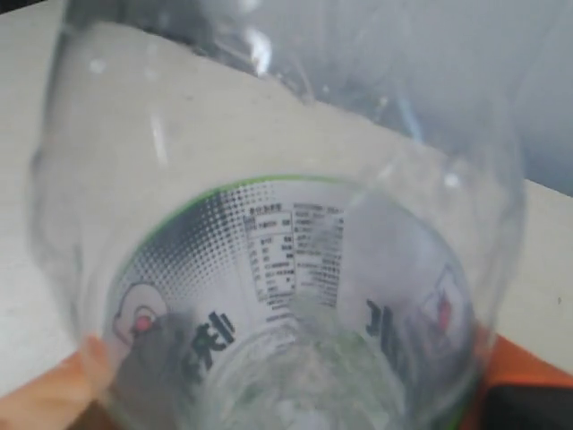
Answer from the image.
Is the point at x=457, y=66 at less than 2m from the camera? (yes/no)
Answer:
Yes
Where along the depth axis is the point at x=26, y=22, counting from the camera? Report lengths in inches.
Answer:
Around 30.8in
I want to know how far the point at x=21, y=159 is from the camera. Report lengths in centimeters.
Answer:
Around 52.6cm
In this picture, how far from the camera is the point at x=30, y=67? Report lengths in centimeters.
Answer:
Around 67.8cm
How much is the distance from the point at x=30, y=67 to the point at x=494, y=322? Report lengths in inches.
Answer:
Around 28.1in
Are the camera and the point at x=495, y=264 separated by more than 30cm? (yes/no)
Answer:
Yes
